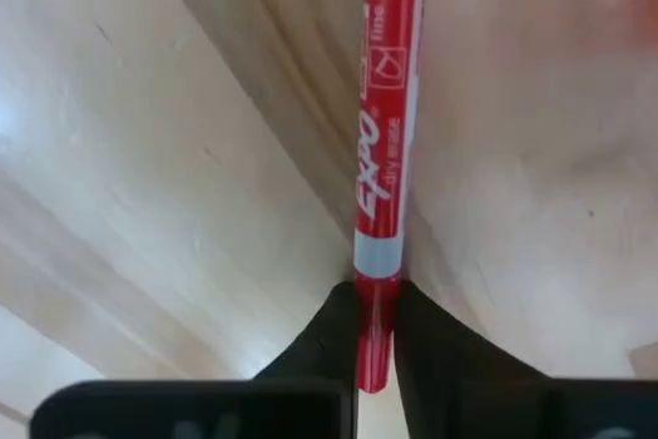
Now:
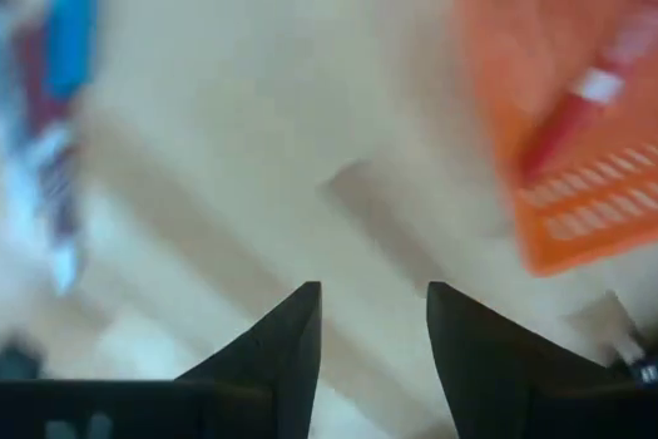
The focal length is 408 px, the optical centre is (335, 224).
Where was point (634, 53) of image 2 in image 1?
out of view
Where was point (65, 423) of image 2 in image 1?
on the gripper
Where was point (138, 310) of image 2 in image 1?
out of view
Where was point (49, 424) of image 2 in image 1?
on the gripper
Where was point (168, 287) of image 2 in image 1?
out of view
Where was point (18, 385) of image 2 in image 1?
on the gripper
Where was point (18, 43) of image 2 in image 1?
out of view
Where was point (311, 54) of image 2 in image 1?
out of view
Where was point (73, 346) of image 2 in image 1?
out of view
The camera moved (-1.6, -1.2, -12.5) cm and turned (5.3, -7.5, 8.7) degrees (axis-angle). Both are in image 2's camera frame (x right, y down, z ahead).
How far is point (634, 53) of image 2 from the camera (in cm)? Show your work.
In image 1: out of view, so can't triangulate
Depth ≈ 16.9 cm
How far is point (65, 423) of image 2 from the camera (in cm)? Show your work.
In image 1: it moves with the camera, so can't triangulate
Depth ≈ 3.6 cm
